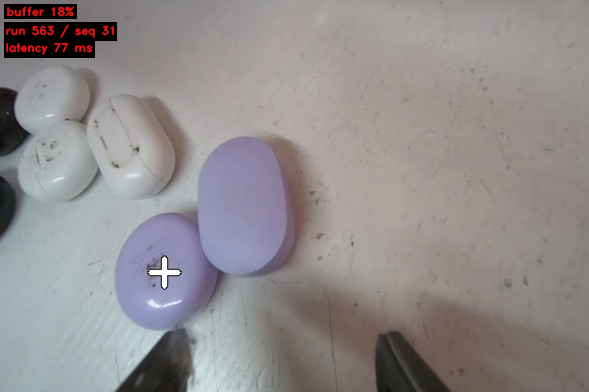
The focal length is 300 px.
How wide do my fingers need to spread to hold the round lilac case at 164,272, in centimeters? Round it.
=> 4
